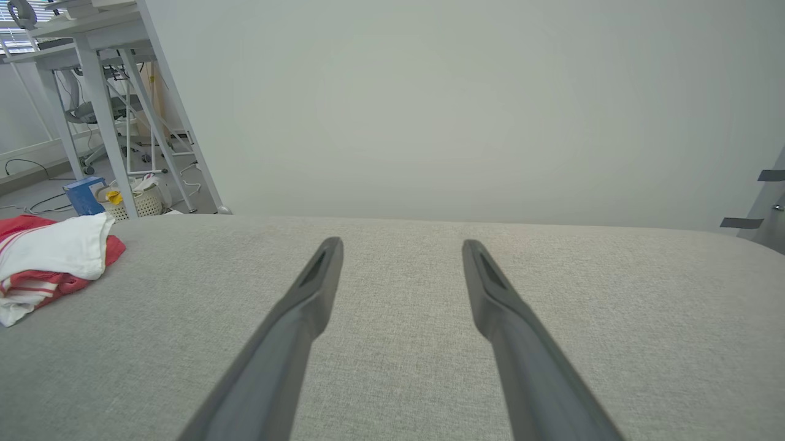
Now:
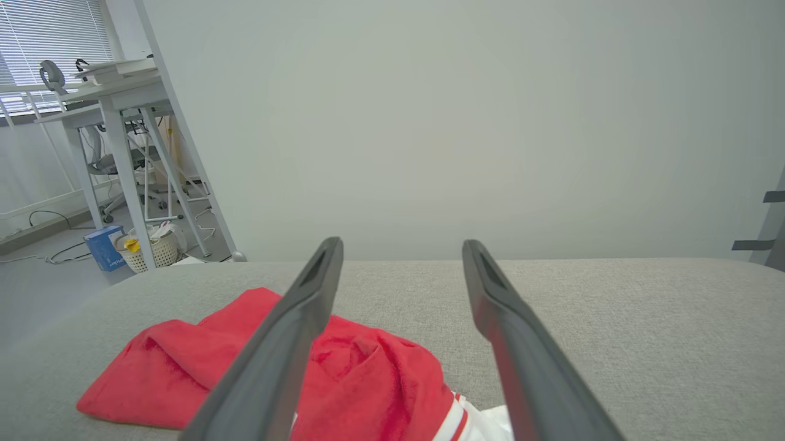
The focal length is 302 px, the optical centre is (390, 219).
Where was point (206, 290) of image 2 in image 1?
[189, 239]
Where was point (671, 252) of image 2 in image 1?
[660, 225]
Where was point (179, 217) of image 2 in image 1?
[163, 171]
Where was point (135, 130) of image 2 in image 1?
[114, 76]
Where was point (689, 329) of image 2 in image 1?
[676, 295]
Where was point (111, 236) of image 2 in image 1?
[92, 187]
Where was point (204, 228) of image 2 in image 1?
[189, 184]
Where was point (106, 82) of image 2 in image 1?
[80, 17]
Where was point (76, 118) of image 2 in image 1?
[50, 59]
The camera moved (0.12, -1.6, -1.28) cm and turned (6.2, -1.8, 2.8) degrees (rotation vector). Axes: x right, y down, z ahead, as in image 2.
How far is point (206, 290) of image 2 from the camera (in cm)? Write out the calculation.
Same point in image 1: (189, 239)
Lens distortion: small
Corrected for the turn = (189, 239) rotated by (-6.2, 1.8, -2.8) degrees = (202, 281)
Disparity in y = 281 - 290 = -9 px, too small to triangulate
Depth: about 43.6 cm
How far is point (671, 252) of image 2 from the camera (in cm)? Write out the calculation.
Same point in image 1: (660, 225)
Lens distortion: too large to triangulate
Depth: about 50.4 cm
